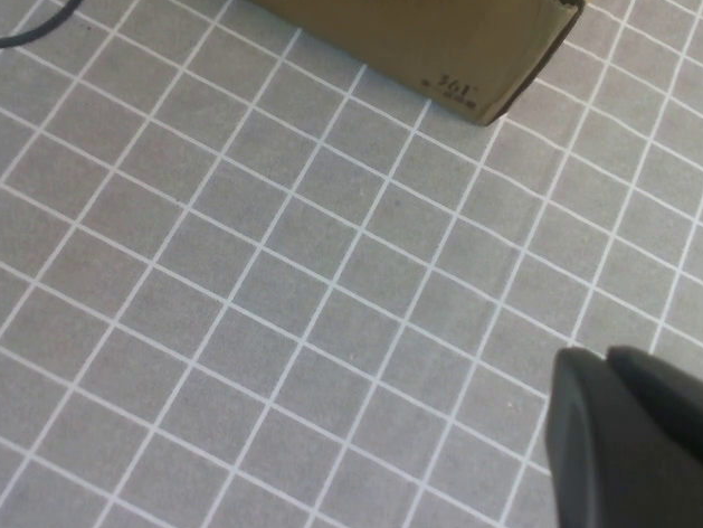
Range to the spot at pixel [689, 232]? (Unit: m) 0.452
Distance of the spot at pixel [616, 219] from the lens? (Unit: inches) 17.5
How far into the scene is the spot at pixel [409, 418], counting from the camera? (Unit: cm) 38.0
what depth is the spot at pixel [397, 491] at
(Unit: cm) 36.9
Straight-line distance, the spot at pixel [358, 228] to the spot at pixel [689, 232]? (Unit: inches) 8.8
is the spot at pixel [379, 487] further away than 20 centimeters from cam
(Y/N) Y
